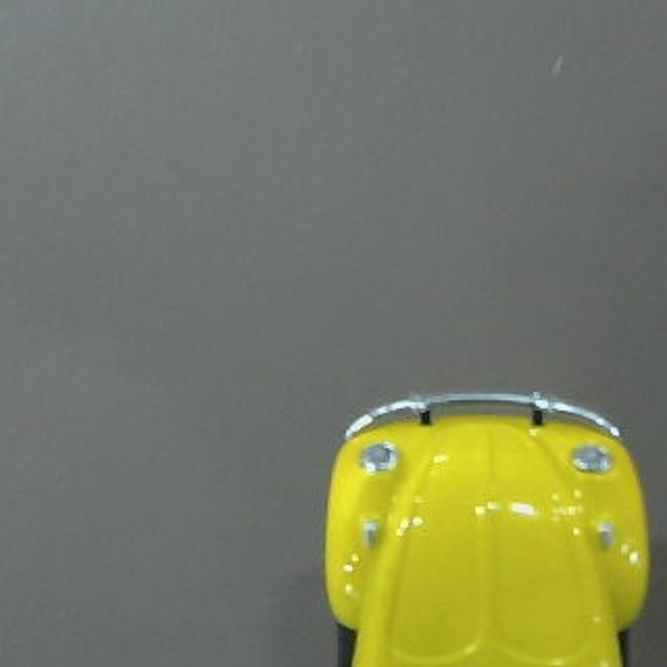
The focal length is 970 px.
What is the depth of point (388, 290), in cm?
21.4
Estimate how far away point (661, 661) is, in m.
0.203
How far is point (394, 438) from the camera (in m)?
0.141
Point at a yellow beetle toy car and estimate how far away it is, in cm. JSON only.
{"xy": [484, 528], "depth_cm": 12.6}
